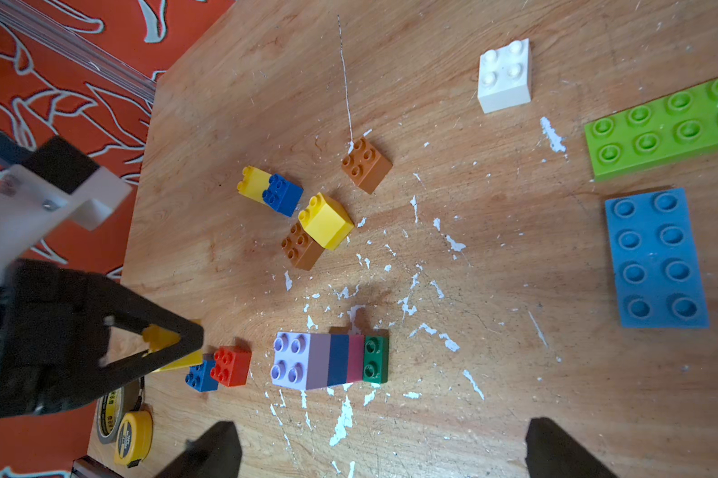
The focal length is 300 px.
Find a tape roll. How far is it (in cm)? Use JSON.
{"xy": [110, 414], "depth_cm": 46.5}
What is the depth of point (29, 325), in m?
0.145
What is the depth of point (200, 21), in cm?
59.1
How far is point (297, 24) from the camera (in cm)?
40.4
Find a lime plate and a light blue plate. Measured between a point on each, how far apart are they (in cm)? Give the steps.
Lime plate: pixel (670, 125), depth ≈ 15.8 cm
Light blue plate: pixel (654, 258), depth ≈ 15.1 cm
Difference in the image plane ≈ 6.7 cm
Depth difference = 15.8 - 15.1 = 0.7 cm
Distance = sqrt(difference in the image plane^2 + depth difference^2) = sqrt(6.7^2 + 0.7^2) = 6.7 cm
